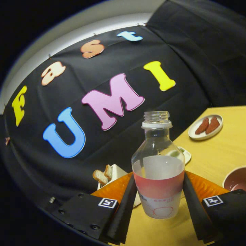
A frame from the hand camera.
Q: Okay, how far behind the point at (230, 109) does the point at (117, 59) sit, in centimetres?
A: 30.6
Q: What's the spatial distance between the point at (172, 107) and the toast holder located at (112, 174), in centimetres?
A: 64.8
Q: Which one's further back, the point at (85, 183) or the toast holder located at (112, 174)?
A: point at (85, 183)
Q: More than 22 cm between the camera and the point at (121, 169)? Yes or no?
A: yes
